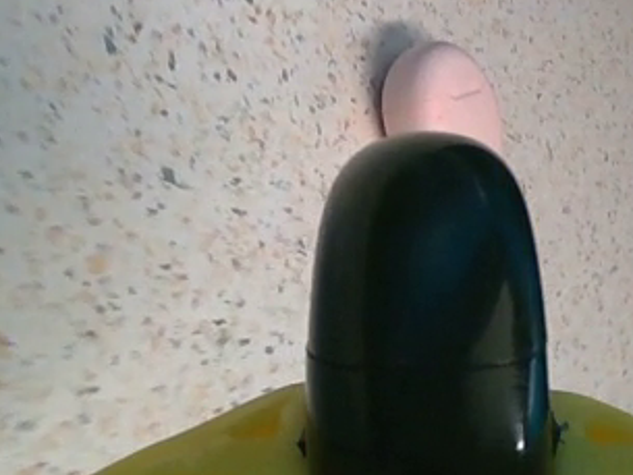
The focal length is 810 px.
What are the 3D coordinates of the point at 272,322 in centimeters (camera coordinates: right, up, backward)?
(-1.0, -2.0, -20.0)

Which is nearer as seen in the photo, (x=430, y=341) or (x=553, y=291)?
(x=430, y=341)

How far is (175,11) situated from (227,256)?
60 millimetres

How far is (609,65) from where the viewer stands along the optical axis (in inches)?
15.56

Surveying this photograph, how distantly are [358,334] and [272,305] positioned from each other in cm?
13.4

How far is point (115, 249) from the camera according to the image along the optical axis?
173 mm

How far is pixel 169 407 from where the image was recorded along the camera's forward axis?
0.176 meters

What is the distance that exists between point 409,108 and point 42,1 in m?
0.106

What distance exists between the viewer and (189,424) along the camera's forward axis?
17.9 cm

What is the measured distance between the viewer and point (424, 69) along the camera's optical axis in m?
0.237

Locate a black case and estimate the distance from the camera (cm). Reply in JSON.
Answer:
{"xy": [428, 372], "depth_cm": 6.7}

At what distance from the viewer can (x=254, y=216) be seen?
20.2 centimetres

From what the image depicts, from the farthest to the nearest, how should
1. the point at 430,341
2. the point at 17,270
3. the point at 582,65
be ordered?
the point at 582,65 > the point at 17,270 > the point at 430,341

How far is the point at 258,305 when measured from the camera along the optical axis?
19.8 cm

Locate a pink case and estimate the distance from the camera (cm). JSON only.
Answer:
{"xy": [434, 90], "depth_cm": 23.6}

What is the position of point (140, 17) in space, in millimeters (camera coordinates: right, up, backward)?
(-40, 51, -188)

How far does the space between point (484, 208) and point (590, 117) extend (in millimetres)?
321

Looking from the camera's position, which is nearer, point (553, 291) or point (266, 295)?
point (266, 295)

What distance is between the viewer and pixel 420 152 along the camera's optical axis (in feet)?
0.232
